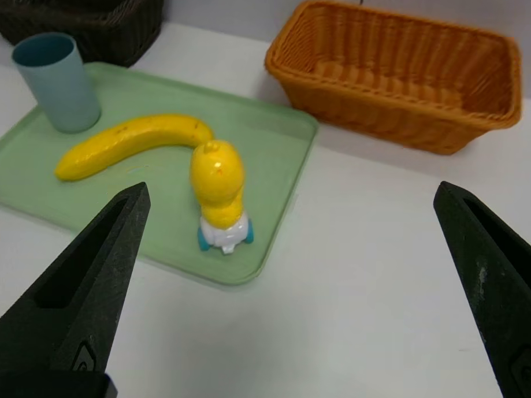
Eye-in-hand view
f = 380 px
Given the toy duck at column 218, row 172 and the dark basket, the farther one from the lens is the dark basket.
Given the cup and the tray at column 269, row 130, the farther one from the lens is the tray.
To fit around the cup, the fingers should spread 6.6 centimeters.
